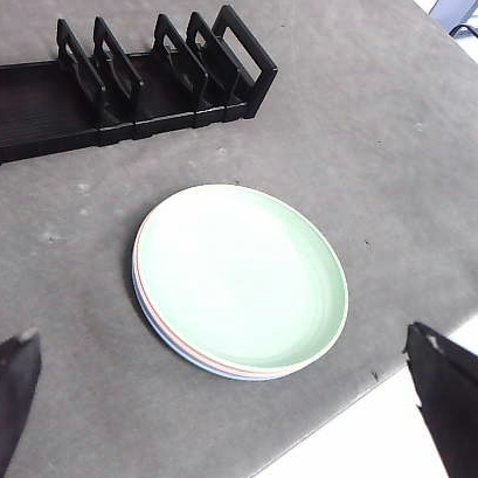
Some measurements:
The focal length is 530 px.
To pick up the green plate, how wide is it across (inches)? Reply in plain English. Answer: The real width of the green plate is roughly 8.2 inches.
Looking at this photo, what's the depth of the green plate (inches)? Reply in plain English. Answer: The green plate has a depth from the camera of 20.5 inches.
